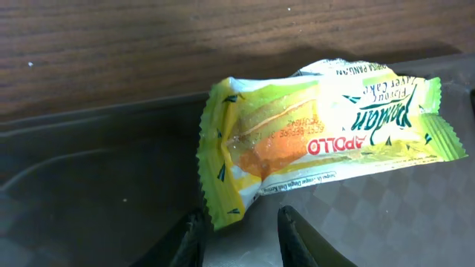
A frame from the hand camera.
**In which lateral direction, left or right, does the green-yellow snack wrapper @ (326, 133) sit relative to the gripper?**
The green-yellow snack wrapper @ (326, 133) is positioned to the gripper's right.

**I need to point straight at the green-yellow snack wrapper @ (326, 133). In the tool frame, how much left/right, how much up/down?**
In the end effector's frame, pointing the fingers straight at the green-yellow snack wrapper @ (326, 133) calls for a shift of 1.5 inches to the right and 1.1 inches up.

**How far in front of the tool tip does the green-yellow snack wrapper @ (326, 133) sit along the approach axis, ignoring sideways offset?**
Along where the gripper points, the separation between its tips and the green-yellow snack wrapper @ (326, 133) is 0.8 inches.

